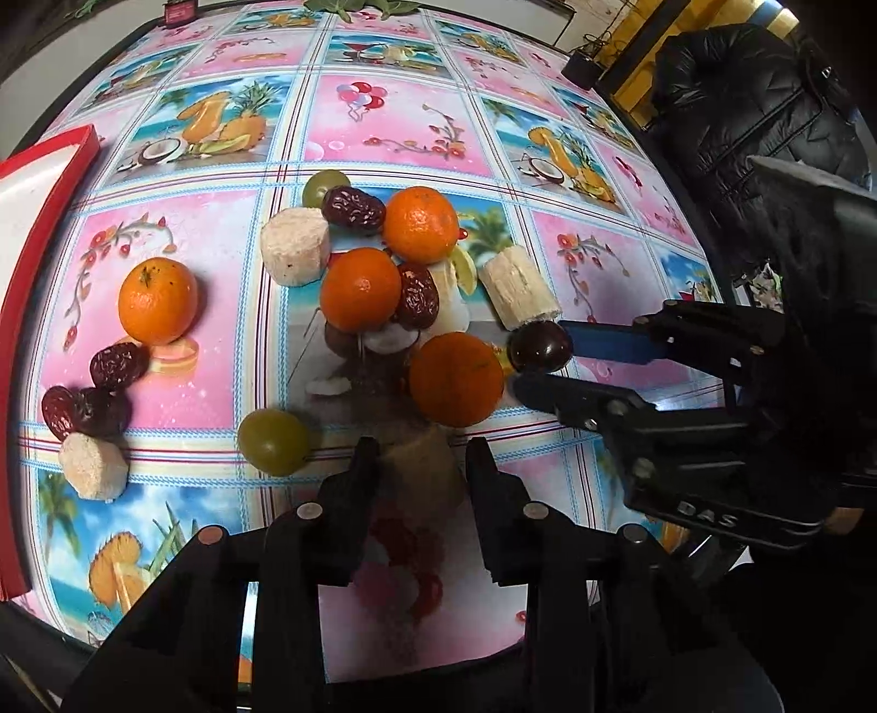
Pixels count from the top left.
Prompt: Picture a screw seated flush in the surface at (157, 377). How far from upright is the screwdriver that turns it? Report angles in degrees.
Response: roughly 0 degrees

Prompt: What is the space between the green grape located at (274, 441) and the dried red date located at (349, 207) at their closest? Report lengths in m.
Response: roughly 0.077 metres

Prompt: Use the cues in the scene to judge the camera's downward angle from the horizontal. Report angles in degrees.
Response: roughly 64 degrees

